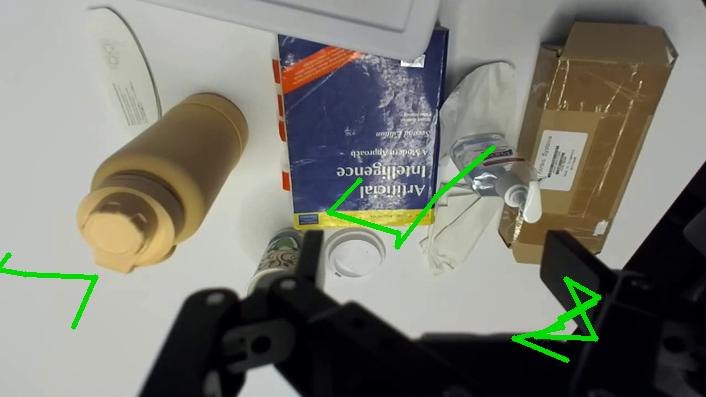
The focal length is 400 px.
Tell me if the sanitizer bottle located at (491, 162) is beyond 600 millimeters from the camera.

no

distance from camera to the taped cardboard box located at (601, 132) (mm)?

approximately 473 millimeters

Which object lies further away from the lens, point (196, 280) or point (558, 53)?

point (196, 280)

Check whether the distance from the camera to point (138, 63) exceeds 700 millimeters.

no

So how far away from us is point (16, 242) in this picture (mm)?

approximately 579 millimeters

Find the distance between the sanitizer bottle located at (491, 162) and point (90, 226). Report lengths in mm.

approximately 377 millimeters

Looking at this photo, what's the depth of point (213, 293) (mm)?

approximately 107 millimeters

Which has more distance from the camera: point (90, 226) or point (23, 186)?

point (23, 186)

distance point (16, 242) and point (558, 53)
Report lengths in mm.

approximately 752 millimeters

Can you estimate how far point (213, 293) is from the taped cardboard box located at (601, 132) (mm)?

approximately 500 millimeters

